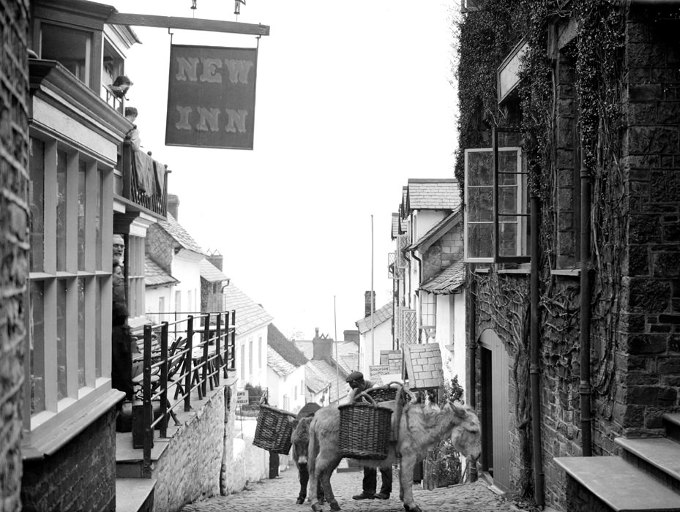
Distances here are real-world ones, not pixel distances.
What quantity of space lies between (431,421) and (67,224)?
5.27m

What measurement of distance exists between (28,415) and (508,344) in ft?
24.7

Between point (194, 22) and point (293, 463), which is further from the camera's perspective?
point (293, 463)

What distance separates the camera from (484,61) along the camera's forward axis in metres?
11.8

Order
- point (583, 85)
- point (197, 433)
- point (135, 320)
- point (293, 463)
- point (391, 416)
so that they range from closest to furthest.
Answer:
point (583, 85) → point (391, 416) → point (197, 433) → point (135, 320) → point (293, 463)

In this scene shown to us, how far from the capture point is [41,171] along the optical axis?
465cm

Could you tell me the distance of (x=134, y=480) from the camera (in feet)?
25.1

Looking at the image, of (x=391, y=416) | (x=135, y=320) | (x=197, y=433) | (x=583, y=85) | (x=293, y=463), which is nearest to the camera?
(x=583, y=85)

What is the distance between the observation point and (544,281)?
29.6 feet

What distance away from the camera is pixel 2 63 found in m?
1.97

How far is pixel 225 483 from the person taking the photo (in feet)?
43.1

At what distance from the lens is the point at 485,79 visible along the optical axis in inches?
466

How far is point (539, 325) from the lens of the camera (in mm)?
9219

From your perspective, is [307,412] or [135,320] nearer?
[307,412]

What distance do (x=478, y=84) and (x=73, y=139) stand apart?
332 inches

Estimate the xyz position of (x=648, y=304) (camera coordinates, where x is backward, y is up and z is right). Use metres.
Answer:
(-6.44, -0.40, 2.55)

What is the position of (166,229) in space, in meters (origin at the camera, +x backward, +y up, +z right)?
(-24.17, 0.83, -5.39)

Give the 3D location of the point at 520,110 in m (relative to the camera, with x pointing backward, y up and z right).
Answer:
(-11.27, 2.12, 2.62)

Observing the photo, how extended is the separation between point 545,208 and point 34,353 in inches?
242

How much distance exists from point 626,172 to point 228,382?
30.6ft

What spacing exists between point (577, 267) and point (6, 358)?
6.91 m

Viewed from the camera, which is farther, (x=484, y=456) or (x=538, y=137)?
(x=484, y=456)

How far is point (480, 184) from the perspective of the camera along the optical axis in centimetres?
1100
